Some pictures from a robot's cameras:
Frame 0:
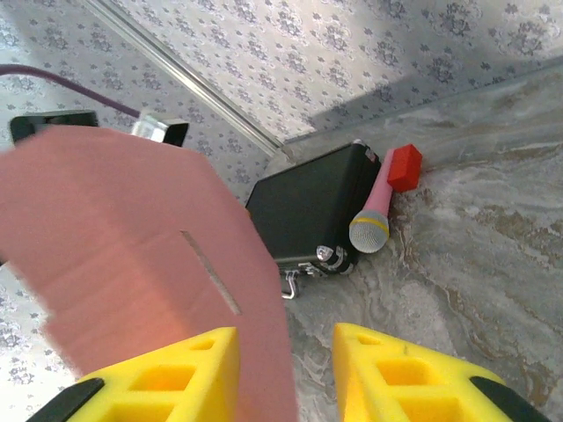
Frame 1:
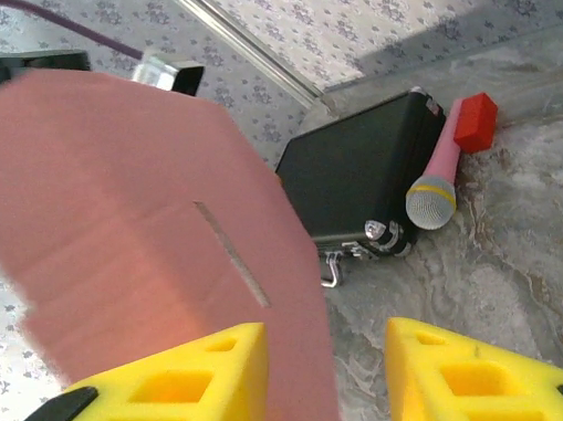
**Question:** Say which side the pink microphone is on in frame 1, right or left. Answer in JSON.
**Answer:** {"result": "right"}

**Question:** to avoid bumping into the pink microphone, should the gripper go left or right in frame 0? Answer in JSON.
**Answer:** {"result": "left"}

